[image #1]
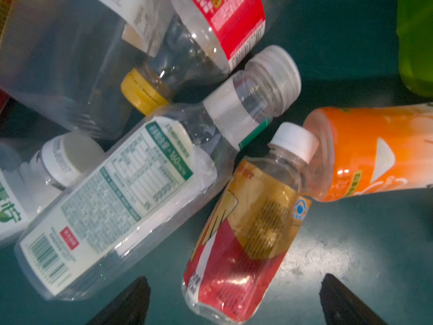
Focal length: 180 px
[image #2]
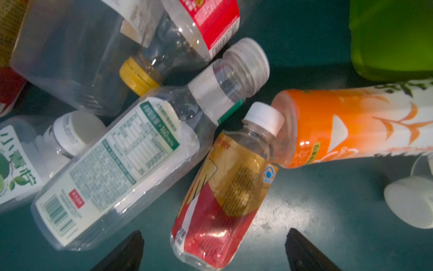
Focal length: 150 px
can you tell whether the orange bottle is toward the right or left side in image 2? right
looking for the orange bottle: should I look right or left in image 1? right
